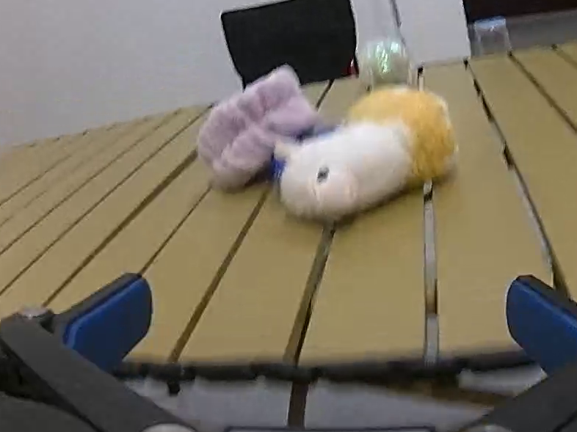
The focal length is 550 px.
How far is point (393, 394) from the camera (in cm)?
20.4
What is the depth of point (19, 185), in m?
0.610
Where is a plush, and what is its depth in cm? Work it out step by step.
Position in the image: (393, 142)
Endpoints: (280, 186), (449, 118)
Span in the image = sqrt((449 - 280)^2 + (186 - 118)^2) = 182 px
Physical span ≈ 11.6 cm
Depth = focal length * physical span / span in the image = 550 * 11.6 / 182 = 35.1 cm
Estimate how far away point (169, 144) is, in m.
0.624
